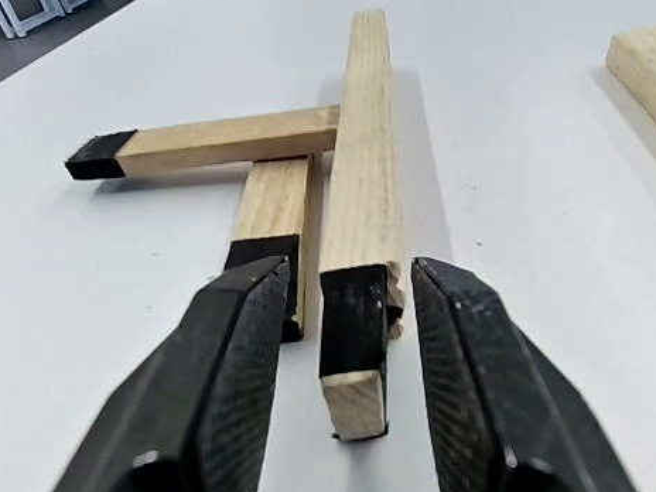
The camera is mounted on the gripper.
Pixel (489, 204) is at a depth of 16.4cm.
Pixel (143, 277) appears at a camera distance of 16.5cm.
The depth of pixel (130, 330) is 14.8cm.
